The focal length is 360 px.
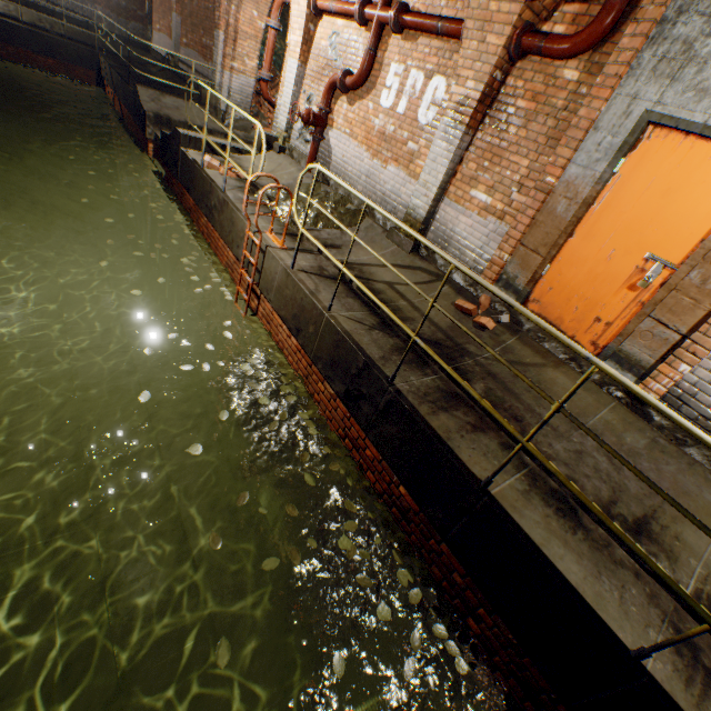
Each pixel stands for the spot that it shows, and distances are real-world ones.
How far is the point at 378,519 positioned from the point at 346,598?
1.57 metres

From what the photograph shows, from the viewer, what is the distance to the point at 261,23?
1015 cm

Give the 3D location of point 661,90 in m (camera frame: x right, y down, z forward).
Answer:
(2.90, -2.51, 3.37)

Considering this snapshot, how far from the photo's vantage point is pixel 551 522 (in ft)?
9.19

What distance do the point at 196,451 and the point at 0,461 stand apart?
5981 mm

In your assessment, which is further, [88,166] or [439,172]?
[88,166]

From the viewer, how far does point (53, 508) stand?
20.5 ft

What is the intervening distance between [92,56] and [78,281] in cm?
1067

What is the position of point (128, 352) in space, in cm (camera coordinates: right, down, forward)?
(-583, -7, 912)

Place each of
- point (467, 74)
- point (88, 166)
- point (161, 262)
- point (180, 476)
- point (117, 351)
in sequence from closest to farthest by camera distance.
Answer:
point (467, 74), point (180, 476), point (117, 351), point (161, 262), point (88, 166)

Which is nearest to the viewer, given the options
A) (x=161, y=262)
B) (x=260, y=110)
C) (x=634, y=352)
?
(x=634, y=352)

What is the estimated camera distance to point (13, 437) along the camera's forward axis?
704cm

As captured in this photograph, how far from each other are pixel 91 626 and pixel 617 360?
791 cm

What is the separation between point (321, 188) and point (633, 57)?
16.9 feet

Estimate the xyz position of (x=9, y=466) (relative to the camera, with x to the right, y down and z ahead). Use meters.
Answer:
(-6.45, 2.06, 6.62)

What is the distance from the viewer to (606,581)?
99.9 inches

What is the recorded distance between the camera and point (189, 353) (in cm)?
893

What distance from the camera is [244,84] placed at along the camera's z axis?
10.9 meters

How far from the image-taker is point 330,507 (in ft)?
15.4

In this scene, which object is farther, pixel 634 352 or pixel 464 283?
pixel 464 283

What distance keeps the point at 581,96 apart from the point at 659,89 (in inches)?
29.7

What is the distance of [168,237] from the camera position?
9.55m
